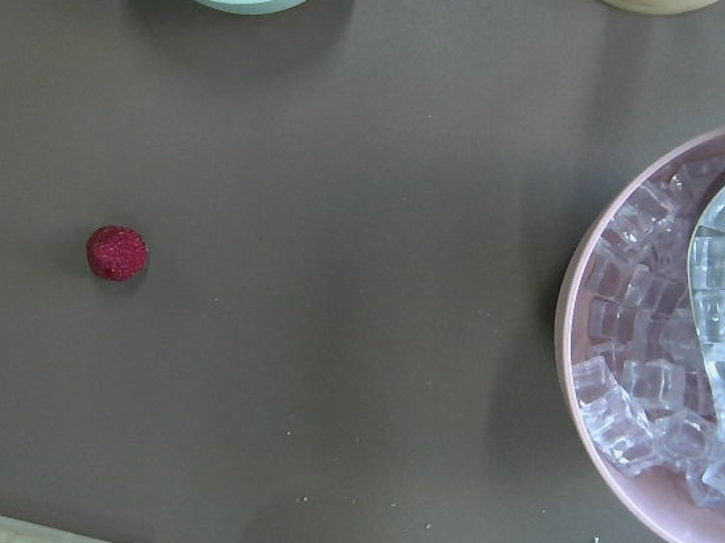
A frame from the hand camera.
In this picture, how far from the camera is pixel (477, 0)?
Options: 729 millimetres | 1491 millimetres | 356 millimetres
356 millimetres
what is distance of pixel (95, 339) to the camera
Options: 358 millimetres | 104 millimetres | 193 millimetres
358 millimetres
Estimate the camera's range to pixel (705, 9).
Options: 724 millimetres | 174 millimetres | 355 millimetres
355 millimetres
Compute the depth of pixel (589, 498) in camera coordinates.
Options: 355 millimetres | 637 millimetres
355 millimetres
